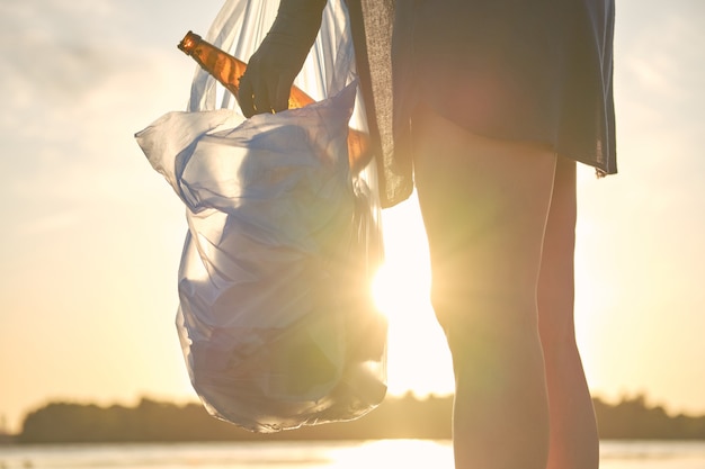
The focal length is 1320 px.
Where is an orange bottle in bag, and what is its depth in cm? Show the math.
Location: (237, 70)
Endpoints: (183, 41), (369, 155)
Size in pixels = sqrt((369 - 183)^2 + (155 - 41)^2) = 218 px
True size ≈ 24.0 cm
Depth = focal length * true size / size in pixels = 1320 * 24.0 / 218 = 145.3 cm
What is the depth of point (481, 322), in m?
1.186
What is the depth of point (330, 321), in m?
1.281
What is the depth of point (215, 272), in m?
1.308
